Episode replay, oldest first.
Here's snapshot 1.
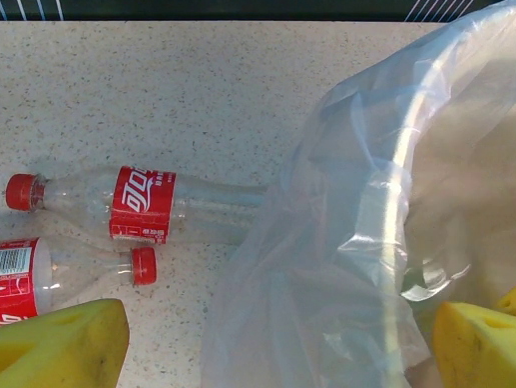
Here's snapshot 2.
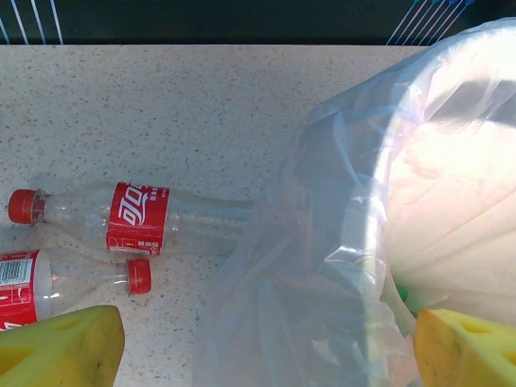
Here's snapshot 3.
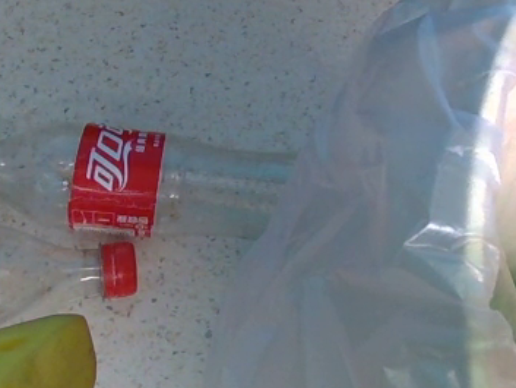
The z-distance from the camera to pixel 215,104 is 16 inches.
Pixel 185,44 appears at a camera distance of 17 inches.
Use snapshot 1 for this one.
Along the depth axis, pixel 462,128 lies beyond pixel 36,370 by 5 inches.
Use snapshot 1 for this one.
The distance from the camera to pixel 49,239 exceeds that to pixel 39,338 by 10 inches.
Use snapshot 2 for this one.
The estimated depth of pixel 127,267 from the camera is 13 inches.
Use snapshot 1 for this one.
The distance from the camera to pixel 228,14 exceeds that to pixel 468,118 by 12 inches.
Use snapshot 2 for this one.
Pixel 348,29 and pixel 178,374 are 21 inches apart.
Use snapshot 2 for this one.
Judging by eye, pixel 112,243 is 12 inches from the camera.
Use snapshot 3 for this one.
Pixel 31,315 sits 13 inches from the camera.
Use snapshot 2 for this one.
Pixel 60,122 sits 16 inches from the camera.
